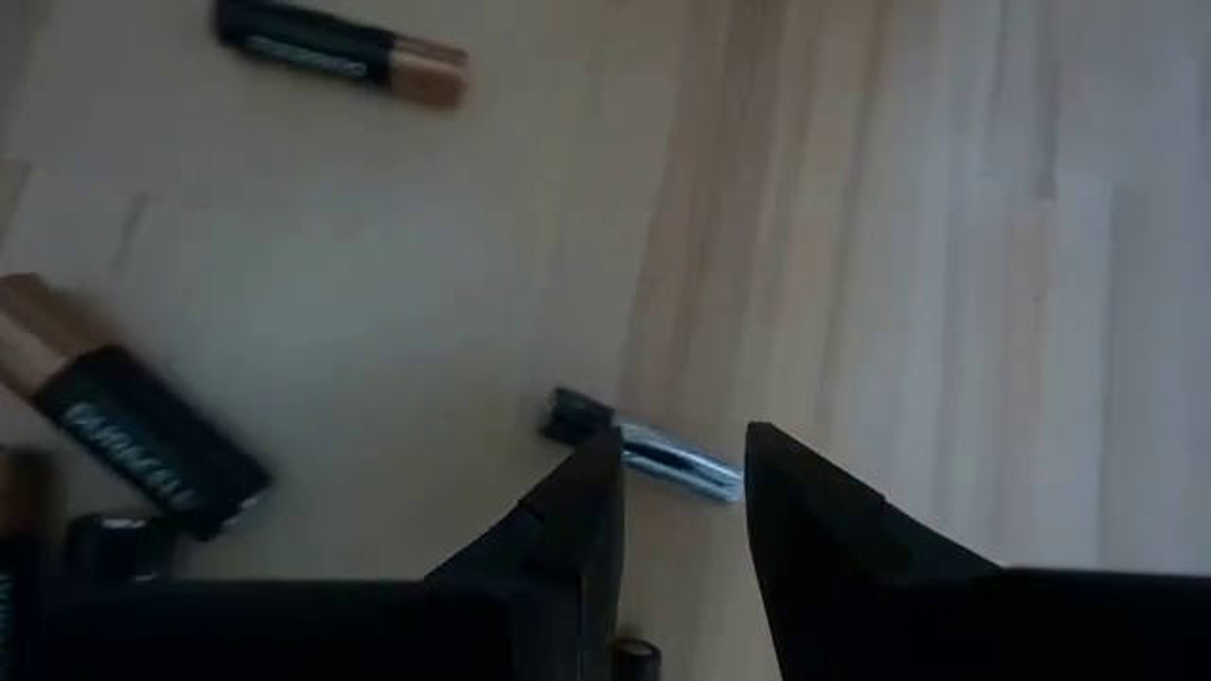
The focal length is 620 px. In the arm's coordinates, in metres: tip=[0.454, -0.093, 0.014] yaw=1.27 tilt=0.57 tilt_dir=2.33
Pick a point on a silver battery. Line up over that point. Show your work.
Silver battery: at (644, 449)
Spot straight below the gripper: (639, 446)
Gap right in the picture ≈ 0.001 m
Gap up in the picture ≈ -0.001 m
Picture right, in the arm's axes = (cos(yaw), sin(yaw)) = (cos(1.27), sin(1.27)) = (0.296, 0.955)
Picture up, in the arm's axes = (-sin(yaw), cos(yaw)) = (-0.955, 0.296)
Move = gap right × picture right + gap up × picture up = 0.001 × (0.296, 0.955) + (-0.001) × (-0.955, 0.296) = (0.001, 0.001) m
Target = tip + move = (0.454, -0.093) + (0.001, 0.001) = (0.455, -0.092) m
Distance to move = √(0.001² + 0.001²) = 0.001 m
Lined up before the move (within 0.02 m)? 0.001 < 0.02, so yes
